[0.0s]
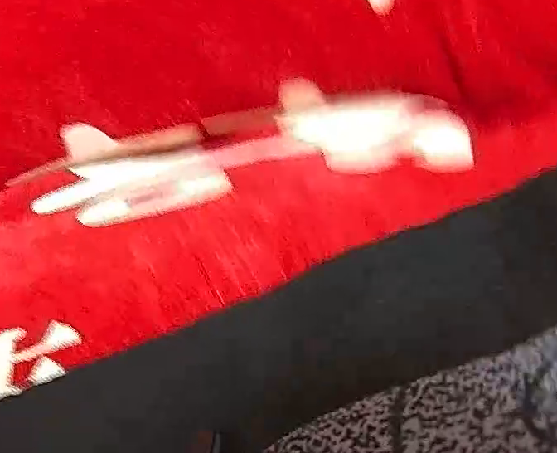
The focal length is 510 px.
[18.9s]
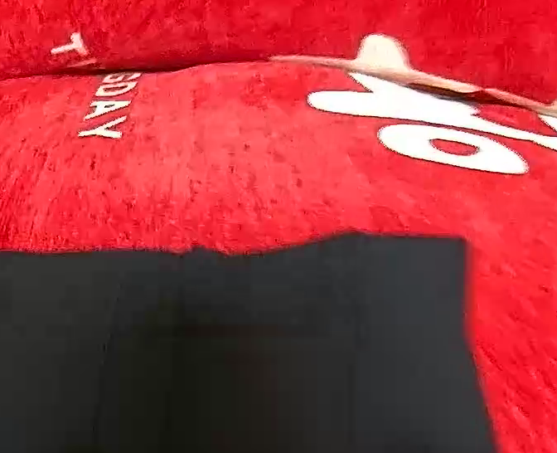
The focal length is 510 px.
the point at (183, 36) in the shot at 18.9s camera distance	39.6 cm
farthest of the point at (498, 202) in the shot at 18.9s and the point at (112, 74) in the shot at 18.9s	the point at (112, 74) in the shot at 18.9s
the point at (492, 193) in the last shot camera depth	33.2 cm
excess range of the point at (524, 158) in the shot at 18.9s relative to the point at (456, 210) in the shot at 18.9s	6.7 cm
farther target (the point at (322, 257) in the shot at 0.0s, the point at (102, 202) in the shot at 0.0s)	the point at (102, 202) in the shot at 0.0s
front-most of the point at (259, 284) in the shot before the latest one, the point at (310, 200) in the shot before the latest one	the point at (259, 284) in the shot before the latest one
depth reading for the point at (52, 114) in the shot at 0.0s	42.1 cm
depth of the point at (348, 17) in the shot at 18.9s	38.0 cm
